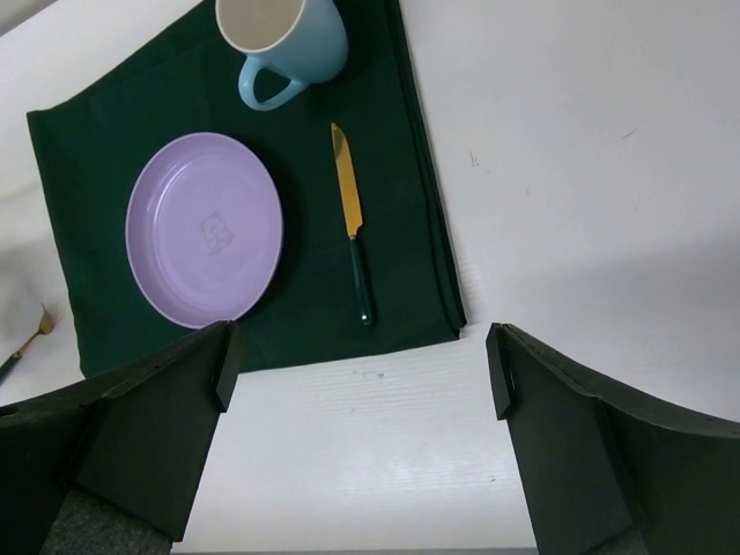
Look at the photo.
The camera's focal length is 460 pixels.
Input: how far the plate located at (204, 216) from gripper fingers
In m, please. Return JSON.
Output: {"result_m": 0.389}
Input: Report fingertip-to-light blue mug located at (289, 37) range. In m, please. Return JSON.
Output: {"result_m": 0.279}
